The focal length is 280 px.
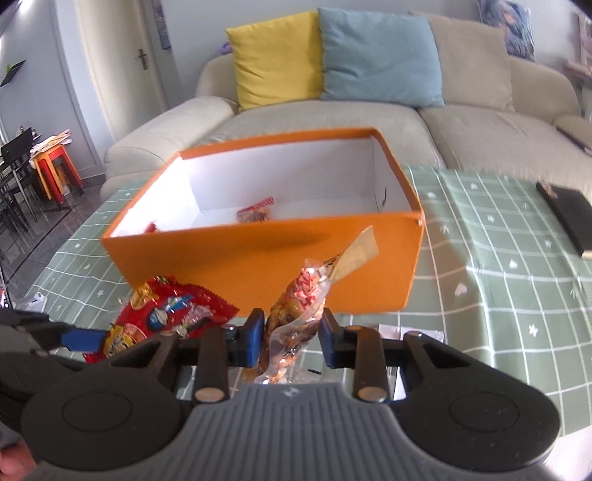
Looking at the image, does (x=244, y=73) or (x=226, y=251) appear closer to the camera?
(x=226, y=251)

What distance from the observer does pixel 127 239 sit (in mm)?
223

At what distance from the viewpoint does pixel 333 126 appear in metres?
0.657

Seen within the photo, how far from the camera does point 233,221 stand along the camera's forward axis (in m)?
0.417

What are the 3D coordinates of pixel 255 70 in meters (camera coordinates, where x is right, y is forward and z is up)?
(-0.148, 0.942, 0.723)

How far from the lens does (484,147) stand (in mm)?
518

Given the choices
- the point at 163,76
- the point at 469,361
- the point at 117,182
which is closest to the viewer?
the point at 469,361

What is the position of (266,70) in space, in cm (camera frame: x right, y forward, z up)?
(-10.3, 93.5, 71.4)

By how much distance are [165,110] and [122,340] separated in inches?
121.03

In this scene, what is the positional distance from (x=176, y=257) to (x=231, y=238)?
0.197ft

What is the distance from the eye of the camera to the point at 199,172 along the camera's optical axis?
40.4 cm

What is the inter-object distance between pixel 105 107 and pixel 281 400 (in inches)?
103.70

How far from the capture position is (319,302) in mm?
133

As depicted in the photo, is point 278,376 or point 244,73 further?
point 244,73

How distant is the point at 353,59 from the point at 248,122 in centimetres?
43.9

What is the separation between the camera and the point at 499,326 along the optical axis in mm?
215

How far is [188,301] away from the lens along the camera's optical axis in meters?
0.187

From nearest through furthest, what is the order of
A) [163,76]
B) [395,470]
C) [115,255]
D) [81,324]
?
[395,470] → [115,255] → [81,324] → [163,76]

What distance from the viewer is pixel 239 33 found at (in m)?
0.873

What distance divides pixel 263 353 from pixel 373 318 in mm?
161

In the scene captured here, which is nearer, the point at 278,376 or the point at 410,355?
the point at 410,355

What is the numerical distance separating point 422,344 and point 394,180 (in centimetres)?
21.9

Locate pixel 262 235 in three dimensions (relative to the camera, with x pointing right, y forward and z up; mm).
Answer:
(-22, 206, 11)
